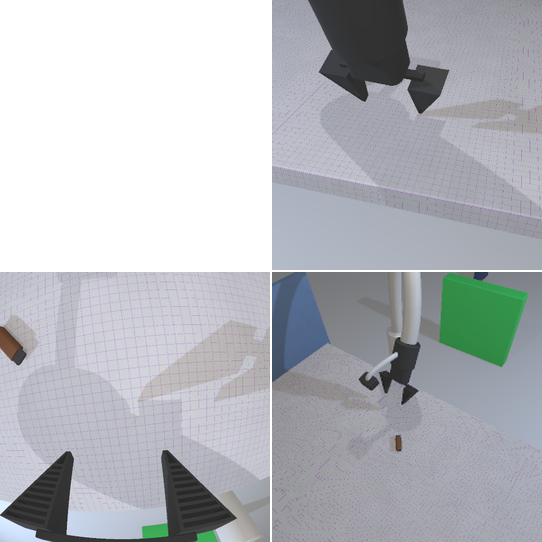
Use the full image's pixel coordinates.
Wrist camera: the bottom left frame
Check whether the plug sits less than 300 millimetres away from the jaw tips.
Yes
